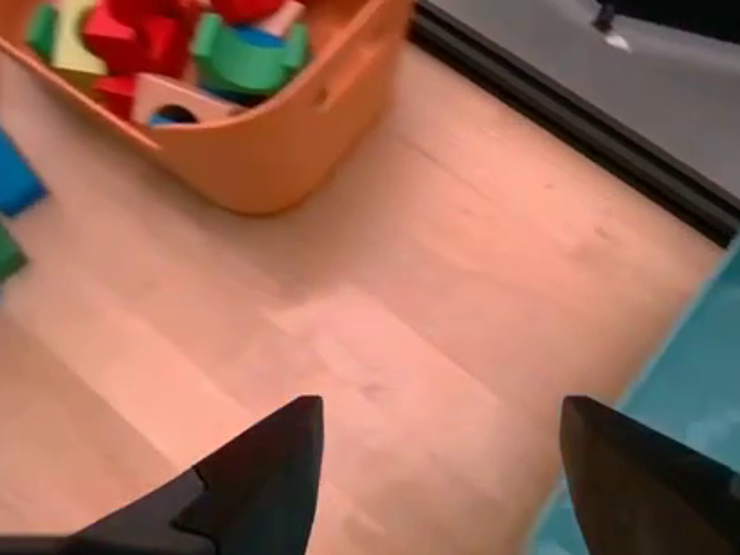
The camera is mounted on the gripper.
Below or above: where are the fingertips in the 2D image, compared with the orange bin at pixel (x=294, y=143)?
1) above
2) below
2) below
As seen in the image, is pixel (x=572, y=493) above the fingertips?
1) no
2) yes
1) no
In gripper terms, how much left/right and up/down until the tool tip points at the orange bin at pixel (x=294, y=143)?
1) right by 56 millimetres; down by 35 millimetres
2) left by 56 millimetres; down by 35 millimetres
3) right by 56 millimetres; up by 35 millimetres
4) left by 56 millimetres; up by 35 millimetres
4) left by 56 millimetres; up by 35 millimetres
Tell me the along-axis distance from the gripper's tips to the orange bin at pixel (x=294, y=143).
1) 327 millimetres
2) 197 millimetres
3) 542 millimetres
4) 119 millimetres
2) 197 millimetres
